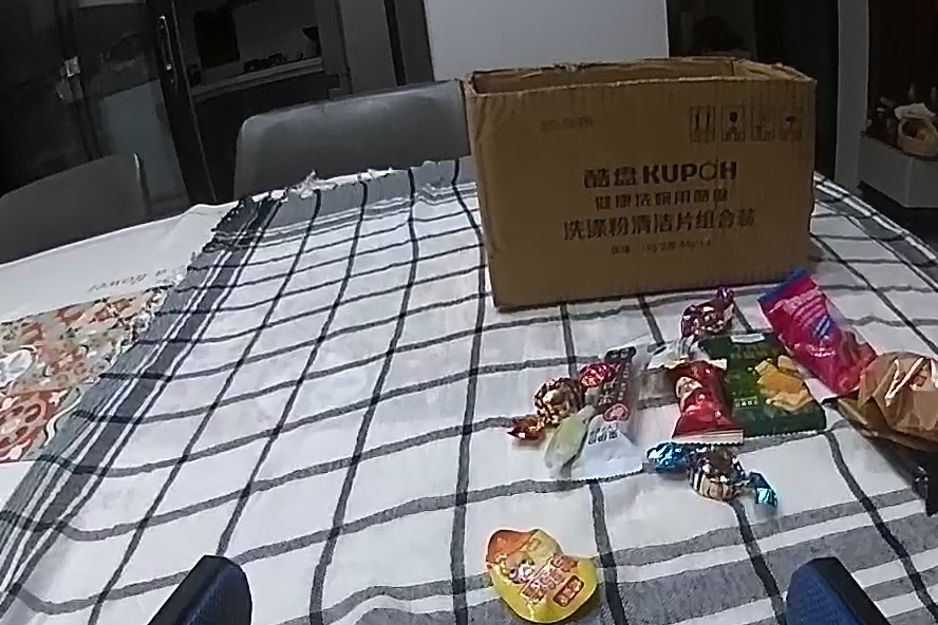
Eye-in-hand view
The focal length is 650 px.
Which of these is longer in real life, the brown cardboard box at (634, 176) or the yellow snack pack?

the brown cardboard box

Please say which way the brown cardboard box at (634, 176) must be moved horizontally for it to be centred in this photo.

left

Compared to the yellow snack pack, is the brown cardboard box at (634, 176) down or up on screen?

up

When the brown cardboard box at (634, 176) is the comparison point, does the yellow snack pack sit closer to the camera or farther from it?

closer

